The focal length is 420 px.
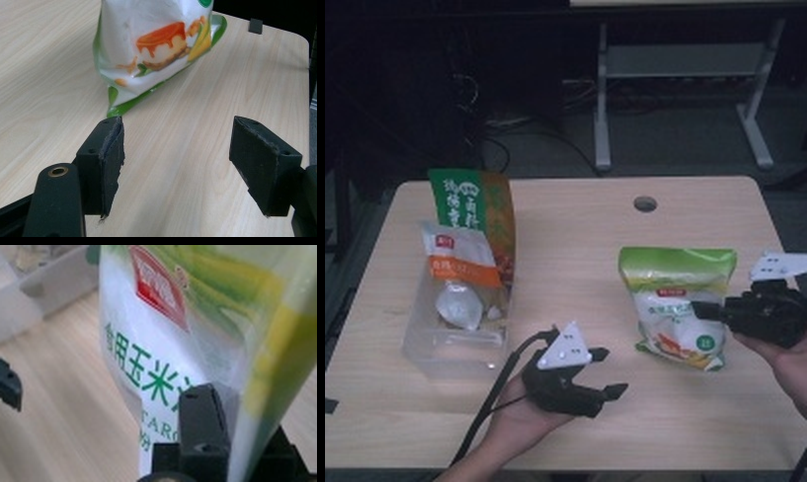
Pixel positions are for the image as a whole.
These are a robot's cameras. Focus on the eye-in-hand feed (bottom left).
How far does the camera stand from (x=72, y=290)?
1.280ft

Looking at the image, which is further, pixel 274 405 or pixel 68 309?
pixel 68 309

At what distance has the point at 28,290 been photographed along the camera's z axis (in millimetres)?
359

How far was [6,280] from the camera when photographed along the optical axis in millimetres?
451

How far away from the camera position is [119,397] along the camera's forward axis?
1.028ft

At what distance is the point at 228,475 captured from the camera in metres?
0.08

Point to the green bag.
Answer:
(222, 278)

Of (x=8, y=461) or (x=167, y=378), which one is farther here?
(x=8, y=461)

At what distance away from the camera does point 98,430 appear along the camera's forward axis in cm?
29.7

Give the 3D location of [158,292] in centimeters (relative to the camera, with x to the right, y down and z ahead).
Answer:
(0.0, -2.4, 14.4)

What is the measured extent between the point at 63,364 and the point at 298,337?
0.30m

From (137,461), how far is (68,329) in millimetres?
156

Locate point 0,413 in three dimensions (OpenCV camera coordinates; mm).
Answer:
(-121, 39, 328)

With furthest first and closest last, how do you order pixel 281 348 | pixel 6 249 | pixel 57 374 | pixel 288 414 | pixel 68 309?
1. pixel 6 249
2. pixel 68 309
3. pixel 57 374
4. pixel 288 414
5. pixel 281 348

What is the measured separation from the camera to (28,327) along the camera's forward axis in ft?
1.26

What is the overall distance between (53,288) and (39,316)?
1.15 inches

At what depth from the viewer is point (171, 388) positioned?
0.464ft

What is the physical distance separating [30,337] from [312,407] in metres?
0.25
